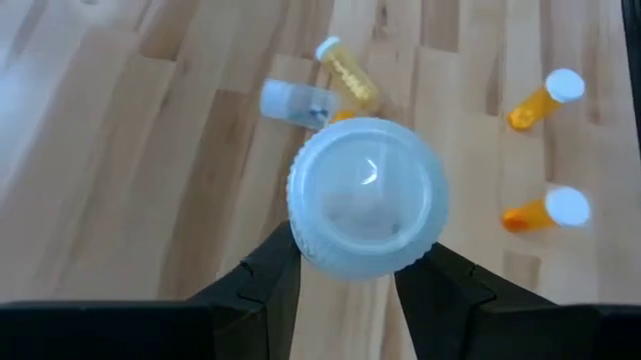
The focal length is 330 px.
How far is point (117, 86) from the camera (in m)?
0.289
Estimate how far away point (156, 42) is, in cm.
30.4
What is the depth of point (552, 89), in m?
0.251
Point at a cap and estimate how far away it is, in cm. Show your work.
Position in the image: (368, 185)
Edge pixels: (287, 198), (447, 198)
Size in the image = 447 − 287 = 160 px
True size ≈ 3.7 cm
Depth = focal length × true size ÷ size in the image = 330 × 3.7 ÷ 160 = 7.6 cm
